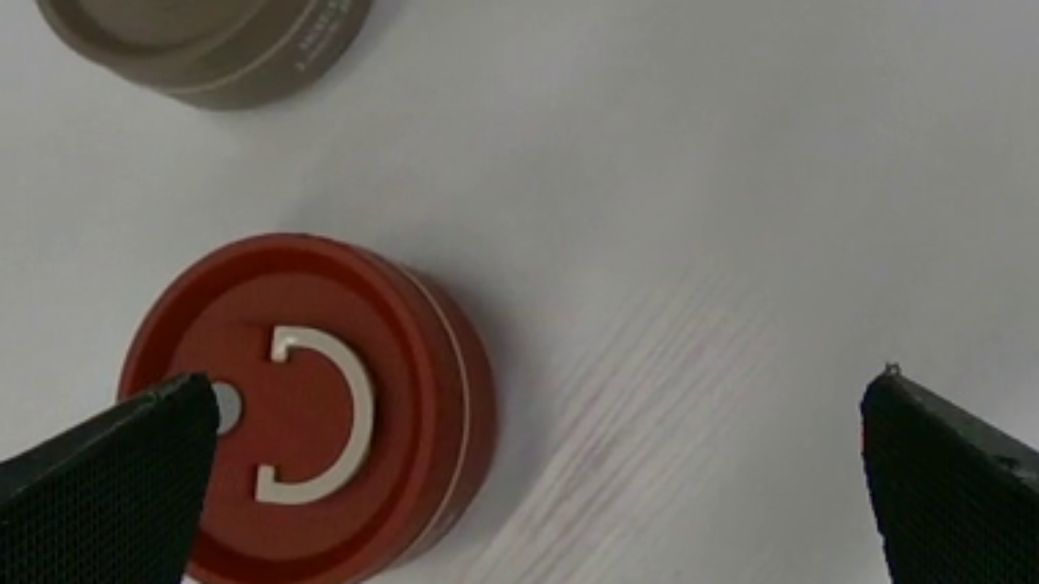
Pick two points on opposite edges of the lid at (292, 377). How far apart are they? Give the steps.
Actual span ≈ 11.3 cm
Endpoints: (241, 241), (366, 575)
Span in pixels = √((366 − 241)² + (575 − 241)²) = 357 px
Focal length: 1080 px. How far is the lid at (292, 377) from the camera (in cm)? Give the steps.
Depth = focal length × actual span / span in pixels = 1080 × 11.3 / 357 = 34.2 cm
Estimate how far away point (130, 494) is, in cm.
12.1
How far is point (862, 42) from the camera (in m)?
0.364
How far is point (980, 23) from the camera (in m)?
0.355
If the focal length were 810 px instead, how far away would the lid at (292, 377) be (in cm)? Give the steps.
Depth = focal length × actual span / span in pixels = 810 × 11.3 / 357 = 25.6 cm
